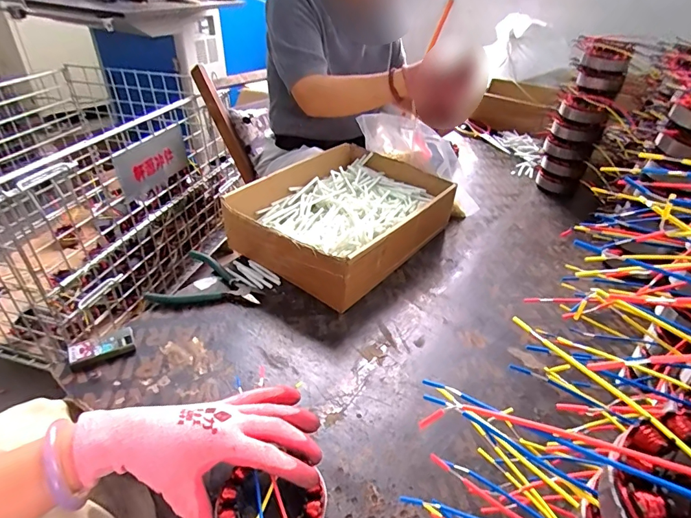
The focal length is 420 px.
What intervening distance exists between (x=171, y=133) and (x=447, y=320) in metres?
0.88

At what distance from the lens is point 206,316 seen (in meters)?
0.55

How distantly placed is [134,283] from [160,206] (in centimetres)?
21.9

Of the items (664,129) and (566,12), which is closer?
(664,129)

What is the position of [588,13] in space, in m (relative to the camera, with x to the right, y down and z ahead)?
(0.968, -0.975, 1.664)

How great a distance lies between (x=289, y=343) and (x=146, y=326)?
18.0 centimetres

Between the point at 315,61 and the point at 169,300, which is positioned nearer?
the point at 169,300

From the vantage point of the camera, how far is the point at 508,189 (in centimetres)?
90.2

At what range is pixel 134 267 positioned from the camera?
1122 mm

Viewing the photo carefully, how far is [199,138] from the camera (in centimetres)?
135.7

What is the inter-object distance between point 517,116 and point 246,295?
92.6 centimetres

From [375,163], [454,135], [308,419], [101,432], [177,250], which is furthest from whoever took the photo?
[177,250]

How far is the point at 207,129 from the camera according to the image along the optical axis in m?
1.33

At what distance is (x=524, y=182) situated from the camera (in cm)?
93.0

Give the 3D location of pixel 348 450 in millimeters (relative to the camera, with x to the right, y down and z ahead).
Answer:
(3, 189, 417)

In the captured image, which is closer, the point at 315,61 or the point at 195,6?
the point at 315,61

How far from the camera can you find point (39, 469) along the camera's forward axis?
0.32 meters

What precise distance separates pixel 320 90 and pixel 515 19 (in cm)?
91.5

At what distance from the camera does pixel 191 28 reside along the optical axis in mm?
1710

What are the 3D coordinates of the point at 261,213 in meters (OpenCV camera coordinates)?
(-0.135, -0.073, 0.683)

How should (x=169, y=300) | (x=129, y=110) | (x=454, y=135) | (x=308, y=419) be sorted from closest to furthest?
1. (x=308, y=419)
2. (x=169, y=300)
3. (x=454, y=135)
4. (x=129, y=110)

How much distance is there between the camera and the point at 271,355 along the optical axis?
504 mm

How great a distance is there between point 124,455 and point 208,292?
0.28 m
